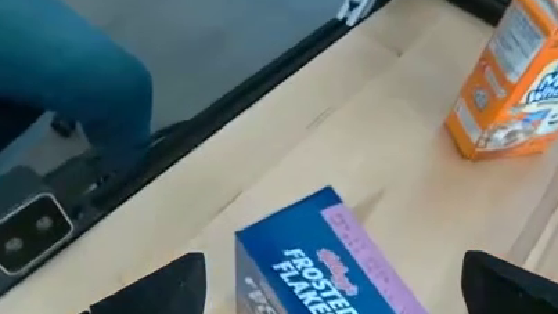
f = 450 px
- What distance is pixel x=500, y=274 from the camera at? Round it. Tell me briefly.
- Pixel x=500, y=274 is at a depth of 3 in.
- What's the z-distance of pixel x=436, y=24 from the camera? Round it. Tell me briefly.
- The distance from the camera to pixel x=436, y=24 is 18 in.
- quick check: pixel x=78, y=284 or pixel x=226, y=155 closer to cam? Tell me briefly.
- From the camera's viewpoint, the closer of pixel x=78, y=284 and pixel x=226, y=155 is pixel x=78, y=284.
